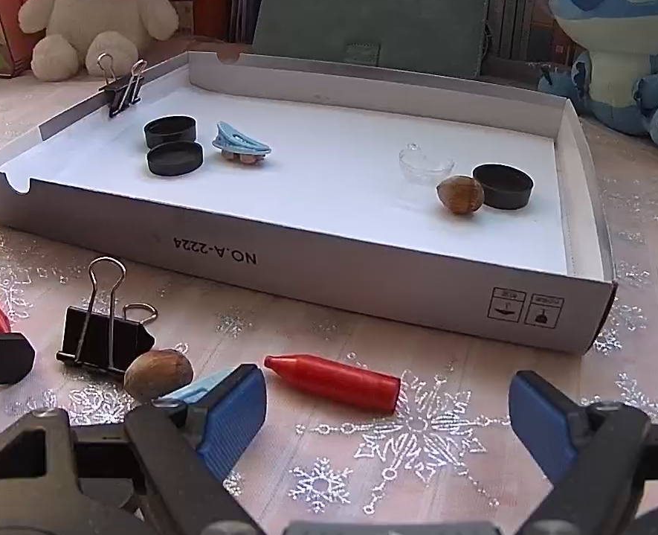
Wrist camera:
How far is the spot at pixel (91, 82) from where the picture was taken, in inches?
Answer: Estimated at 17.8 in.
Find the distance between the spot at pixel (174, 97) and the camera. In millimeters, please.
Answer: 406 mm, roughly.
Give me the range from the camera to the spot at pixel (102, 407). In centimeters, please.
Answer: I'd estimate 17.4 cm.
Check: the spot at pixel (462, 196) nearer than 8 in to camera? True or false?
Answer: false
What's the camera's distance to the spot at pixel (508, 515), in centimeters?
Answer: The depth is 14.4 cm.
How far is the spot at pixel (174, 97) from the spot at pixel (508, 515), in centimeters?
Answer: I'd say 37.3 cm.
